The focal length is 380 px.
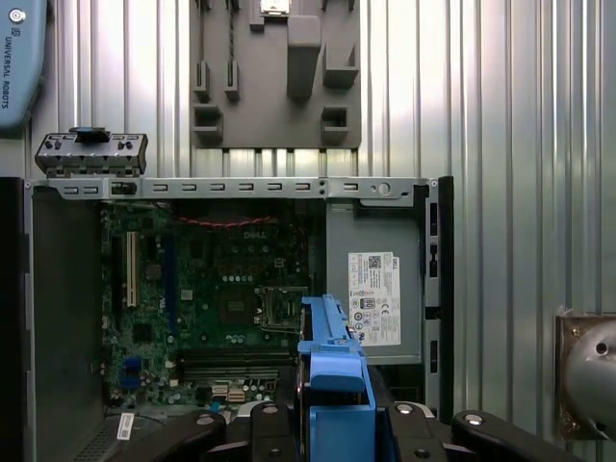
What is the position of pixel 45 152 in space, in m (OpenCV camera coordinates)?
(-0.228, -0.073, 0.327)

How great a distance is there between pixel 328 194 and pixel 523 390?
1.299 feet

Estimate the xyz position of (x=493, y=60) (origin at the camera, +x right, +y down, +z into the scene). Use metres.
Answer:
(0.238, -0.226, 0.483)

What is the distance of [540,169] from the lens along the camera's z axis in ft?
1.595

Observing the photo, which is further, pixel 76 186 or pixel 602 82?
pixel 602 82

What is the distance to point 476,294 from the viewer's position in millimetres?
483

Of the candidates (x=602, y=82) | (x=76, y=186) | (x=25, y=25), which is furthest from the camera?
(x=602, y=82)

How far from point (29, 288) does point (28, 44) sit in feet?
0.990

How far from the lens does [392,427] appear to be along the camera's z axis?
0.099 metres

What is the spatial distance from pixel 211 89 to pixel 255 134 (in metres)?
0.075

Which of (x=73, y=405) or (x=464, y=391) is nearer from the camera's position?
(x=73, y=405)

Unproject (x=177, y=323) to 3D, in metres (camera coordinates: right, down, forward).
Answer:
(-0.154, 0.103, 0.446)

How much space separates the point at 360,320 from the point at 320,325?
0.150 meters

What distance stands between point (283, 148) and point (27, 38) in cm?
31.0

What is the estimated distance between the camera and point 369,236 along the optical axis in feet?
1.034

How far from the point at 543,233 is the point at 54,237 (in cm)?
55.0

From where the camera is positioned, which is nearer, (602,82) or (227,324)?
(227,324)

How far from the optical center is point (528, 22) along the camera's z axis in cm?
48.6

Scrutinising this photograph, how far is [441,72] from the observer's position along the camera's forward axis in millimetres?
480

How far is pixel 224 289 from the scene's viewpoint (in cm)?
44.9

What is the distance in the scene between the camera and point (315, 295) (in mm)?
441

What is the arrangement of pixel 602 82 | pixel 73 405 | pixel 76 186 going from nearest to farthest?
pixel 76 186, pixel 73 405, pixel 602 82

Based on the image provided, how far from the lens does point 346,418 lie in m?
0.113
